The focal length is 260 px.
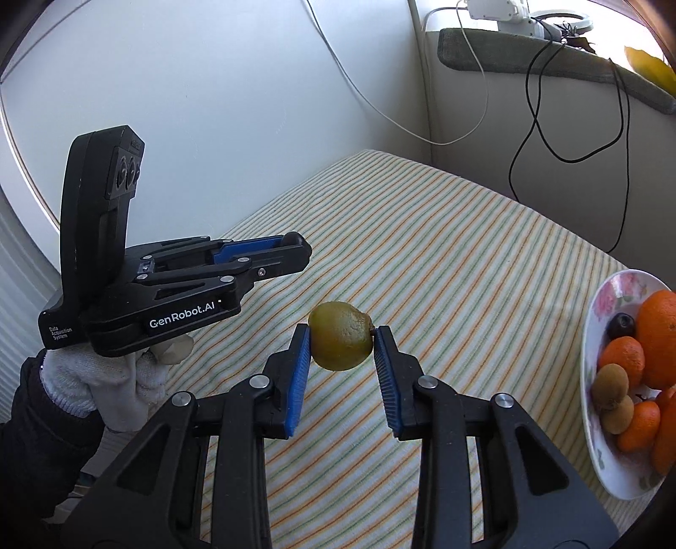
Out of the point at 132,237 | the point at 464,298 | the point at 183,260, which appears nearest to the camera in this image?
the point at 183,260

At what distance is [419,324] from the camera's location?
17.7cm

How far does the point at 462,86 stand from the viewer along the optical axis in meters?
0.337

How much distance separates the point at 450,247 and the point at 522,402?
0.142 m

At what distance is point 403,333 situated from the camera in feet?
0.576

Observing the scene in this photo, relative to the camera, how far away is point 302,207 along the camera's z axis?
12.22 inches

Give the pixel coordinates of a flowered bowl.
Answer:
[609,296]

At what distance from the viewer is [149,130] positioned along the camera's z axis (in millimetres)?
195

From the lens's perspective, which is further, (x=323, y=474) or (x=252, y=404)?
(x=323, y=474)

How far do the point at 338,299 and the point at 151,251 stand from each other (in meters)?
0.148

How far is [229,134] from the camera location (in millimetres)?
261

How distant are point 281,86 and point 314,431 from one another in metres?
0.359

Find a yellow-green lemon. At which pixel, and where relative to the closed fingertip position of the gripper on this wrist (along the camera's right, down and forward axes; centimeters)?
[340, 341], offset (-0.1, -0.4, -1.8)

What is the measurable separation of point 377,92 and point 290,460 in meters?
0.475

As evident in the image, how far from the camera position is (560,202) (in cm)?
32.0

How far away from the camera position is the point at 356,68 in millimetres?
308

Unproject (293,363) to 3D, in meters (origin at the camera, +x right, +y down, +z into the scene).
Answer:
(-0.016, 0.034, 0.088)

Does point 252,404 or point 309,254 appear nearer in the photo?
point 252,404

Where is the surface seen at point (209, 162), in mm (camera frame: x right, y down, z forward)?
(-155, -125, 264)
